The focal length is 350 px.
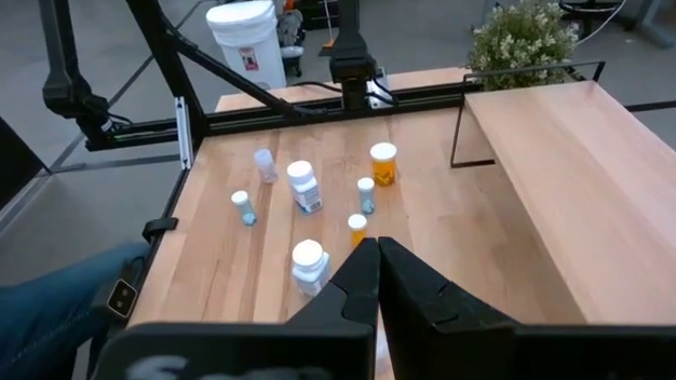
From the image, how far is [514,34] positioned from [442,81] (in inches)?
10.42

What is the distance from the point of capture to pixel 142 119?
2612mm

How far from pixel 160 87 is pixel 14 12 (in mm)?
4079

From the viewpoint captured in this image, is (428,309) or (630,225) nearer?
(428,309)

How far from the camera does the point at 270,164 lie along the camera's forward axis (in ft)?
2.14

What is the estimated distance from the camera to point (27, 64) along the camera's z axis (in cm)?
358.9

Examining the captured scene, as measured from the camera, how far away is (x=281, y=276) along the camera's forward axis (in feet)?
1.71

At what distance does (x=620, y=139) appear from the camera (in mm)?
425

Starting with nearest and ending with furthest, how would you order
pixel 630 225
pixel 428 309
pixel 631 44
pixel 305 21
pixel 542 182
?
pixel 428 309 < pixel 630 225 < pixel 542 182 < pixel 631 44 < pixel 305 21

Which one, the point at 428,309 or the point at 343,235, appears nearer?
the point at 428,309

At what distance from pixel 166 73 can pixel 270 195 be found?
33.1cm

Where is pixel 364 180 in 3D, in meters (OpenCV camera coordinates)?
(0.042, -0.015, 0.557)

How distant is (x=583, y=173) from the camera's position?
0.40 meters

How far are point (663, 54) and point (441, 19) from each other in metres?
1.69

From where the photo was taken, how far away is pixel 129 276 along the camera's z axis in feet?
1.70

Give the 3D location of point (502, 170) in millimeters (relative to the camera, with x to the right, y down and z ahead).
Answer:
(199, -24, 419)

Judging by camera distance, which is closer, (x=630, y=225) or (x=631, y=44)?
(x=630, y=225)

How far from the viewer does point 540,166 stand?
41.1 cm

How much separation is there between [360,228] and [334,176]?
190 mm

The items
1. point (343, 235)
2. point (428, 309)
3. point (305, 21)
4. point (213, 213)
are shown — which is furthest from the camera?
point (305, 21)

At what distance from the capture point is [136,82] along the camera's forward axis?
3.08 meters

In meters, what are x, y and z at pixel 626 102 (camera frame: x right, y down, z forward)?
(1.697, -0.517, 2.018)

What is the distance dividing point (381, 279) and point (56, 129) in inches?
130.20
